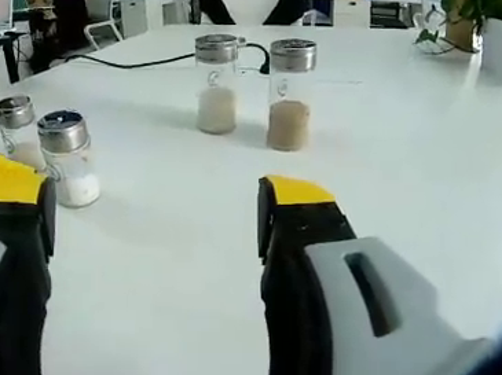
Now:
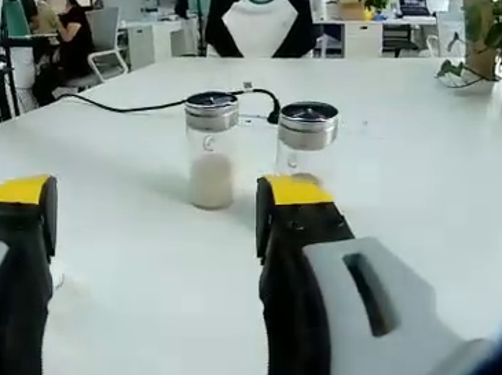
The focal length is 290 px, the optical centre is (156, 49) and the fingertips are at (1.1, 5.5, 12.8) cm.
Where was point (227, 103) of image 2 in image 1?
[229, 40]
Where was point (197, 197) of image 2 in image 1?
[204, 123]
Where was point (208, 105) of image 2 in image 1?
[212, 41]
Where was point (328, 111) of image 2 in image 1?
[309, 43]
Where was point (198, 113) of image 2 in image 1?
[204, 46]
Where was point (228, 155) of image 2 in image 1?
[231, 89]
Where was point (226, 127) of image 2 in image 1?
[228, 59]
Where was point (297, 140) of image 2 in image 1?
[284, 64]
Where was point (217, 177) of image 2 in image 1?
[222, 107]
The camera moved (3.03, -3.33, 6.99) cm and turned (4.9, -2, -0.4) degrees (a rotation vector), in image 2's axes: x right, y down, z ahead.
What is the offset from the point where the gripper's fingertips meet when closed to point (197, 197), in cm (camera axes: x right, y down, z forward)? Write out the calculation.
Match in image 1: (204, 123)
Lens distortion: too large to triangulate
Depth ≈ 28.4 cm
Right of the camera ≈ 4.4 cm
Down from the camera ≈ 16.1 cm
Offset = (right, down, depth) - fingertips = (4.4, 16.1, 28.4) - (1.1, 5.5, 12.8) = (3.3, 10.6, 15.6) cm
If I closed now, would that point be between the fingertips? no
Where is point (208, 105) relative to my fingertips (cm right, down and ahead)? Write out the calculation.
Match in image 1: (212, 41)
Lens distortion: small
Corrected for the turn = (212, 41) rotated by (-4.9, 2, 0.4) degrees = (223, 66)
Shift in y = 66 - 105 = -39 px
Pixels from centre = 66 - 49 = 17 px
Depth = (focal length × move down - pixels from centre × move ahead) / shift = (290 × (-3.33) - 17 × 6.99) / (-39) = (-965.7 - 118.83) / (-39) = -1084.53 / (-39) = 27.8 cm
Right of the camera ≈ 5.1 cm
Down from the camera ≈ 5.5 cm
Offset = (right, down, depth) - fingertips = (5.1, 5.5, 27.8) - (1.1, 5.5, 12.8) = (4.0, 0.0, 15.0) cm
If I closed now, would that point be between the fingertips? no
